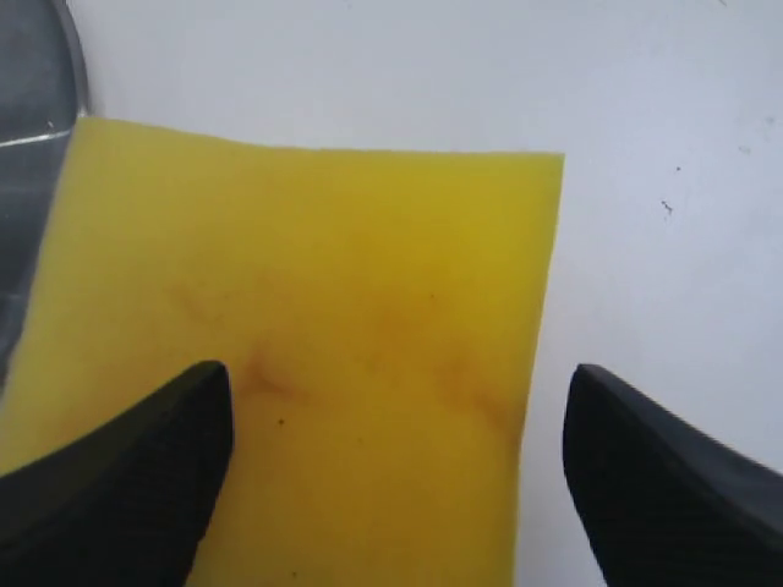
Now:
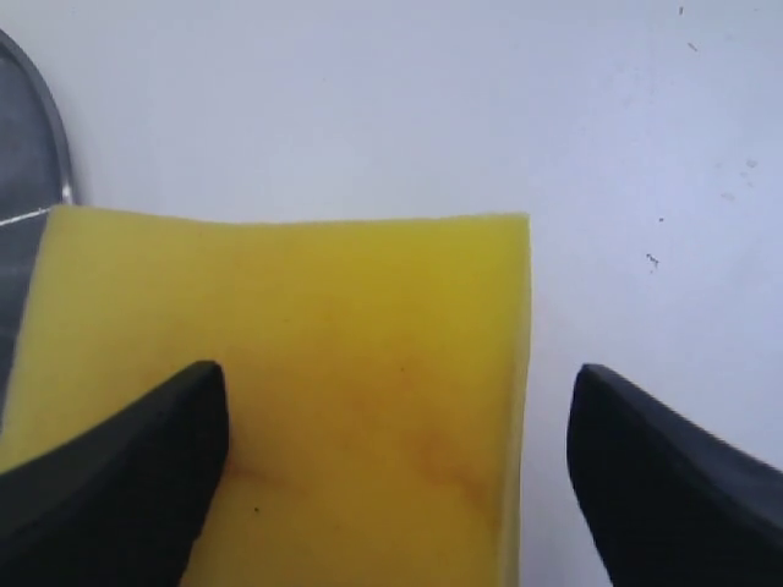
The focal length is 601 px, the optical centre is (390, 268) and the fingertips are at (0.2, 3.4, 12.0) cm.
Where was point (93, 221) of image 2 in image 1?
[119, 136]
